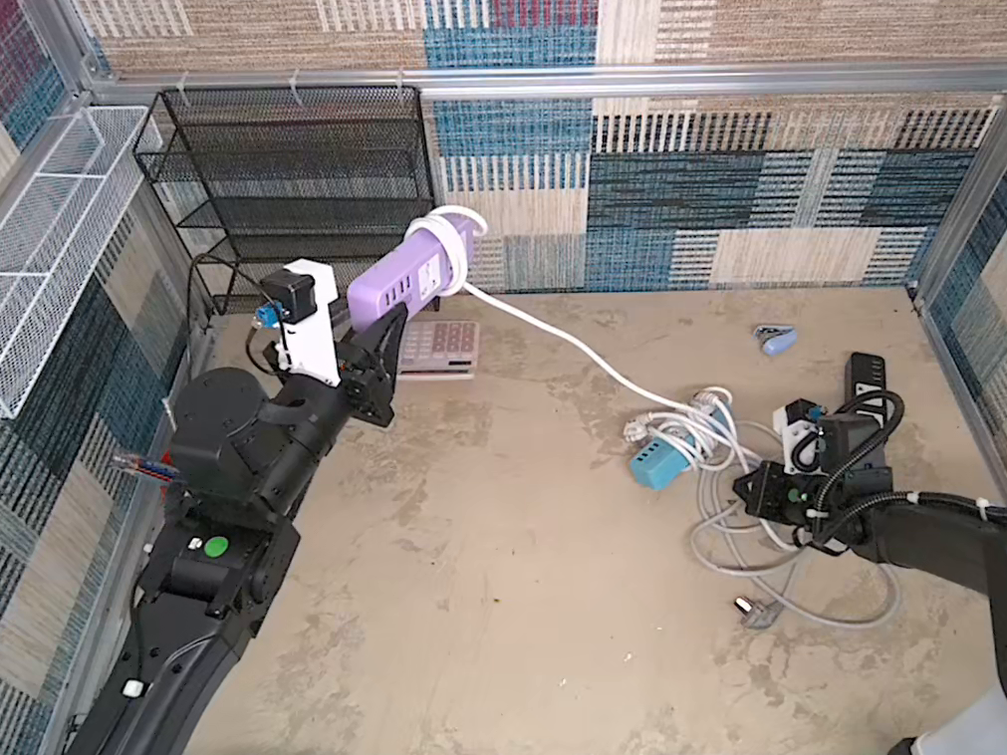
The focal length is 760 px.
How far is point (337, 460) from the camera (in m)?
1.033
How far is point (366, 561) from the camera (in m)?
0.948
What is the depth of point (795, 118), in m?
1.036
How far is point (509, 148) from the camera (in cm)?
106.3
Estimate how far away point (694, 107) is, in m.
1.020
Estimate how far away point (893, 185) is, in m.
1.120
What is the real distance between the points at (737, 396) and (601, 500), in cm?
23.9
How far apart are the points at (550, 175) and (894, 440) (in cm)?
61.2
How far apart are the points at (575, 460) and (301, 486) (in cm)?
52.4
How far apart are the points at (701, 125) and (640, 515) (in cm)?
53.8
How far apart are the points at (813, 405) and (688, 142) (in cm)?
41.5
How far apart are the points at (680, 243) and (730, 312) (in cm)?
13.7
